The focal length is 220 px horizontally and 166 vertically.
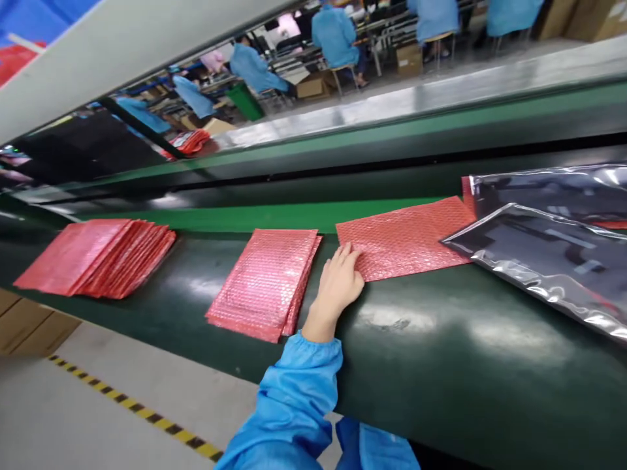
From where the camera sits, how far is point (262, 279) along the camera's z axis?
1.580 feet

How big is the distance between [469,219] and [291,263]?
38.4 centimetres

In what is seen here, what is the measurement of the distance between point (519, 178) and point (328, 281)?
19.30 inches

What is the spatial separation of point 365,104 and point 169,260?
3.618 ft

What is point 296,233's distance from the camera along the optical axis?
520 mm

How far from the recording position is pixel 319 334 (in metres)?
0.34

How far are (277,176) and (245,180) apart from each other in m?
0.27

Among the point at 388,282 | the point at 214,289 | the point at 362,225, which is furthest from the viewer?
the point at 214,289

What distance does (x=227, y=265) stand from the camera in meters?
0.64

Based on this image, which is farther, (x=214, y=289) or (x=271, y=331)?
(x=214, y=289)

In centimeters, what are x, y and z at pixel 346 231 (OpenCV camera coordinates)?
(7.8, -1.2, 49.5)

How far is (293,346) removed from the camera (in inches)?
13.50

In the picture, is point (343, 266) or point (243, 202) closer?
point (343, 266)

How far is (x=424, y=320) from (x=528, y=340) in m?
0.13

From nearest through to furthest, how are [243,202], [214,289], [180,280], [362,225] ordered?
[362,225] → [214,289] → [180,280] → [243,202]

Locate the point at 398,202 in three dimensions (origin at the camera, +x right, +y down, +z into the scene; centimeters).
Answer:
(76.4, -38.7, 185.4)

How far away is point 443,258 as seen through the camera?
367 millimetres

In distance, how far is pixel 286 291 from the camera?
1.466 feet

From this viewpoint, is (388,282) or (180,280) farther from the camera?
(180,280)

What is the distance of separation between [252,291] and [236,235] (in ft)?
1.11

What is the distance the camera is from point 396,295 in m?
0.37

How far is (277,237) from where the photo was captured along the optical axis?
0.54 metres

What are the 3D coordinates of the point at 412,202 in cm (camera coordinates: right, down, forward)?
(88.7, -38.0, 182.8)
